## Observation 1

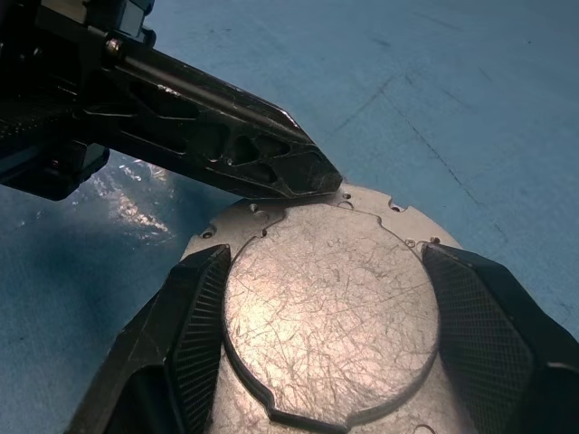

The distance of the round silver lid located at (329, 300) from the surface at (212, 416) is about 0.038 m.
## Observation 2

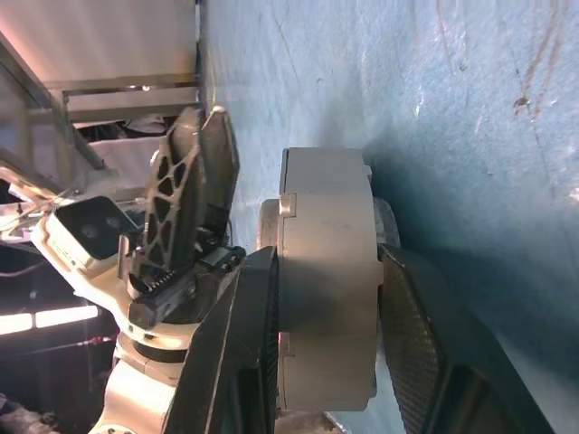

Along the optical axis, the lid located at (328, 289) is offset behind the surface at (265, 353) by 0.026 m.
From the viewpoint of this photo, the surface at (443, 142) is 0.105 m away.
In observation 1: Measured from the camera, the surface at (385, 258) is 0.099 m away.
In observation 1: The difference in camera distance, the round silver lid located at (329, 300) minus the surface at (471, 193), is -0.087 m.
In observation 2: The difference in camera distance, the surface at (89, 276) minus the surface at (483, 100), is 0.085 m.
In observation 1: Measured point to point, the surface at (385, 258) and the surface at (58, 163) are 0.091 m apart.
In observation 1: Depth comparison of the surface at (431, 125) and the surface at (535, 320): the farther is the surface at (431, 125).
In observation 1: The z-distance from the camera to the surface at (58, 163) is 0.093 m.
